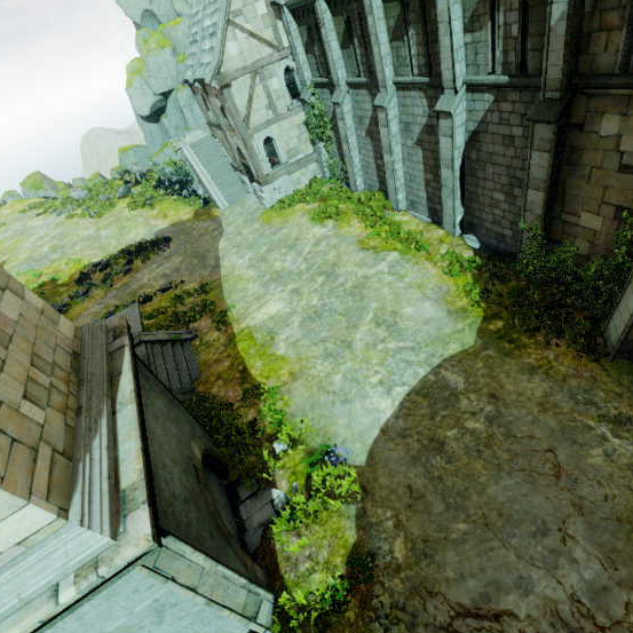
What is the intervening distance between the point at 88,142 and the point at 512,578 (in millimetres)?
96073

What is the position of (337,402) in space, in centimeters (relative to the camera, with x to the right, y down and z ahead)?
(61, 251, 1096)

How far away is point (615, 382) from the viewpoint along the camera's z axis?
925cm

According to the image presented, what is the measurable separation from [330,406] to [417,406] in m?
2.48

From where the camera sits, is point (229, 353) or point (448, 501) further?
point (229, 353)

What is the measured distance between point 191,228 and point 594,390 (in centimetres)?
2339

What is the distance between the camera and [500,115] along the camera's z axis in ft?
36.1

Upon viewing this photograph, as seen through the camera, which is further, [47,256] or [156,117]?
[156,117]

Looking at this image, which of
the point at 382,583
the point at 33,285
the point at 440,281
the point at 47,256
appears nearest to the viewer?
the point at 382,583

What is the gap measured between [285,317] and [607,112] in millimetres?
11191

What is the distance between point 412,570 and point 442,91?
559 inches

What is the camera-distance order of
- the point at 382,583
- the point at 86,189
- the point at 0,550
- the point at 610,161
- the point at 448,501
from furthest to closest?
the point at 86,189 → the point at 610,161 → the point at 448,501 → the point at 382,583 → the point at 0,550

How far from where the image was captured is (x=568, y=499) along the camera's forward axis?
7808 mm

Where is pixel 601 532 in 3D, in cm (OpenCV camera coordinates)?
(553, 418, 728)

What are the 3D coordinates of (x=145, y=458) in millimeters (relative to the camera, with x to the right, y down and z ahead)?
(-2525, 2088, 5564)

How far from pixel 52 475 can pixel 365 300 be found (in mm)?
10574

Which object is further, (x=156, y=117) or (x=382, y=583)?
(x=156, y=117)

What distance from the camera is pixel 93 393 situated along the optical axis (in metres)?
6.17

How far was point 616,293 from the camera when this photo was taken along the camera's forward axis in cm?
1034

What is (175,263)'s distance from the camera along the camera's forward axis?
21734 mm

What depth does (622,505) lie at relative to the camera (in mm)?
7474

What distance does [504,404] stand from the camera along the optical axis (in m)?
9.63

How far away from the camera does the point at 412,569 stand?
7775 millimetres
